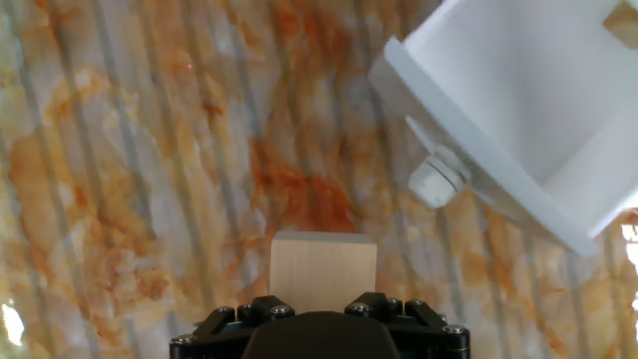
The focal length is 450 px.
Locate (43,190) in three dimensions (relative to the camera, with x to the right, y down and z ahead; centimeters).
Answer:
(-26.8, 0.5, 43.3)

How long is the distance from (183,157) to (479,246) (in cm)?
30.4

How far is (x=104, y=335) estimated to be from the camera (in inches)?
17.63

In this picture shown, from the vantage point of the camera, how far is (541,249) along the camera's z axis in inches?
17.78

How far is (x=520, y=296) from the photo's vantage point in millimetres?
455

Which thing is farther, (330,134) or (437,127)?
(330,134)

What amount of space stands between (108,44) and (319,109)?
0.677ft

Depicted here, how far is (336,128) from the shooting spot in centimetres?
43.6

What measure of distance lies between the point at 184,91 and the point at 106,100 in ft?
0.244

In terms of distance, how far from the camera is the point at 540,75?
336mm

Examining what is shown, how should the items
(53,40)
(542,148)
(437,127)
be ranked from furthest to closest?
(53,40)
(542,148)
(437,127)

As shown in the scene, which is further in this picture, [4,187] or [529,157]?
[4,187]

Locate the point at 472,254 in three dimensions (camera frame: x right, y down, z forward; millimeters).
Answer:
(149, 69, 450)

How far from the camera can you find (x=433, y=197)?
0.279m

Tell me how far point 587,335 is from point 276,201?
1.130ft

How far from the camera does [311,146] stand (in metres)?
0.437

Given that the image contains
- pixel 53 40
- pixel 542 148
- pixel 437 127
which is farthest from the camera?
pixel 53 40

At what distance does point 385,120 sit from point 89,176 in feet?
0.950

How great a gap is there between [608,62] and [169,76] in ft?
1.207

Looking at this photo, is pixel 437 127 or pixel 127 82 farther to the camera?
pixel 127 82

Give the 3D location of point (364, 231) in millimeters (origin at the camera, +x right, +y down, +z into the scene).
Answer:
(41, 46, 446)

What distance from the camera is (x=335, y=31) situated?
428 mm

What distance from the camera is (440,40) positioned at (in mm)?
332
